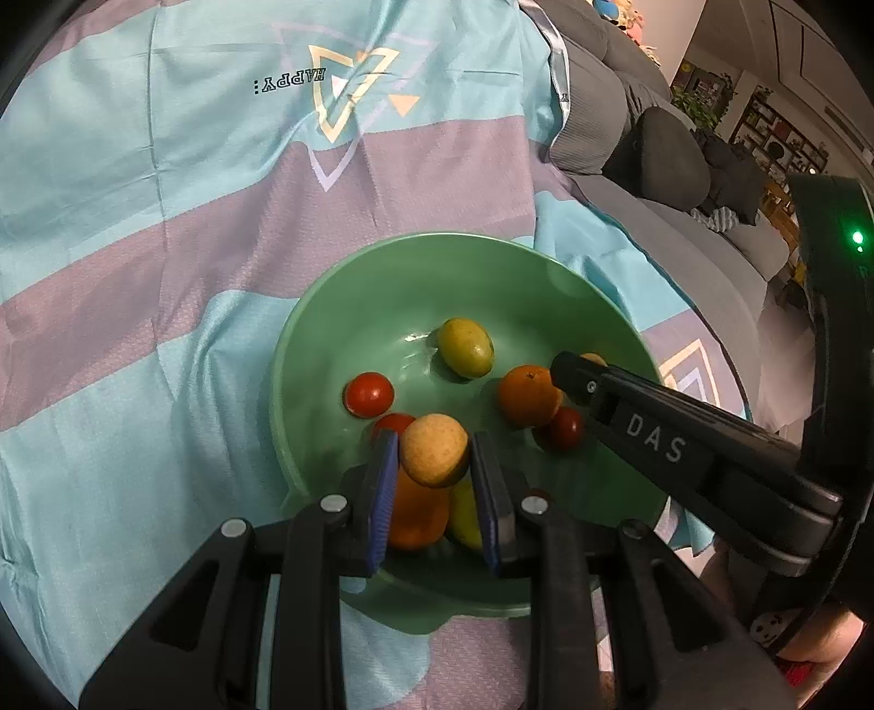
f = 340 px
Operator: Moving straight at a fixed speed, which of the small red tomato @ (368,395) or the yellow fruit @ (435,439) would take the camera fewer seconds to touch?
Robot: the yellow fruit
Operator: A tight bounding box around the small orange fruit @ (529,400) must grow to also include the small red tomato @ (368,395). Which side edge has to be pushed outward, the left or right one?
Robot: left
Operator: To widen the gap between the small red tomato @ (368,395) and the small orange fruit @ (529,400) by nudging only the small orange fruit @ (529,400), which side of the small orange fruit @ (529,400) do you touch, left or right, in the camera's view?
Robot: left
